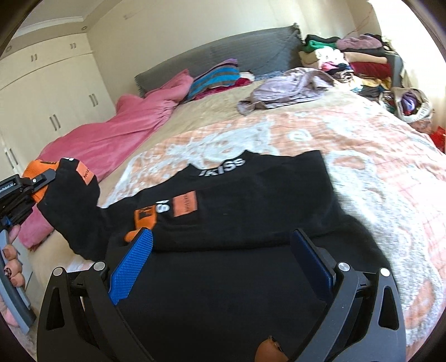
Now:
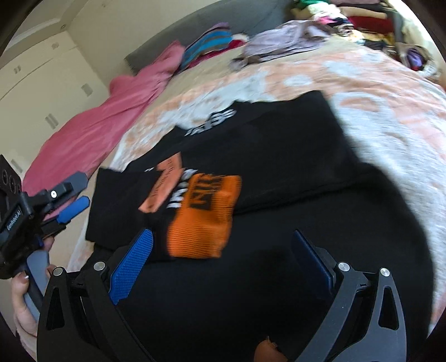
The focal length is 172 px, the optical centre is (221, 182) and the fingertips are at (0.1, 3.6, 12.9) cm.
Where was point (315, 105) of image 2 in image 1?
[313, 164]
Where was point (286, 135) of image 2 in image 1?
[288, 188]
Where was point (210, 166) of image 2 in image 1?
[223, 208]
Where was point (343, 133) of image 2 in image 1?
[332, 190]
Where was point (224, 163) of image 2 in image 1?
[234, 206]
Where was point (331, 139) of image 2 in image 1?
[322, 194]
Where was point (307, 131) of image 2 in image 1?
[305, 186]
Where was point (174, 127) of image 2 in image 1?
[188, 165]
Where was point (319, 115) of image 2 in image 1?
[316, 173]
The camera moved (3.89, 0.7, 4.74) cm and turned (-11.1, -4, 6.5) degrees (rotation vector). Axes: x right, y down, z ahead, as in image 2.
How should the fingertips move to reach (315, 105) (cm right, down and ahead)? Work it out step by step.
Same point in image 1: (313, 164)
Lens distortion: too large to triangulate
Depth ≈ 18.4 cm
Right of the camera ≈ 12.3 cm
Down from the camera ≈ -10.2 cm
From the fingertips = (right, down, depth) − fingertips = (12.3, -10.2, 18.4) − (0.1, 3.6, 12.9) = (12.2, -13.8, 5.5) cm
If I closed now, would that point be between the fingertips? no
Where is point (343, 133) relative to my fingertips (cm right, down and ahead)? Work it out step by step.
Same point in image 1: (332, 190)
Lens distortion: too large to triangulate
Depth ≈ 14.5 cm
Right of the camera ≈ 13.1 cm
Down from the camera ≈ -5.3 cm
From the fingertips = (right, down, depth) − fingertips = (13.1, -5.3, 14.5) − (0.1, 3.6, 12.9) = (13.0, -8.9, 1.6) cm
If I closed now, would that point be between the fingertips? no
